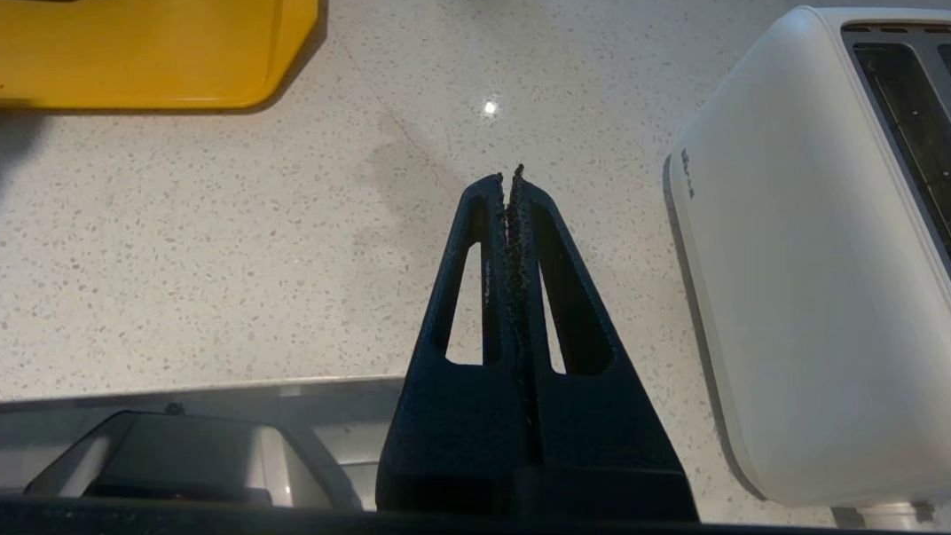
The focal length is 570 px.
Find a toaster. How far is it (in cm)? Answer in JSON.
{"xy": [844, 260], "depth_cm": 23.4}
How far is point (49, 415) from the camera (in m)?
0.314
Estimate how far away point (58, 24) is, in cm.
42.1
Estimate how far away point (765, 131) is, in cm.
27.3
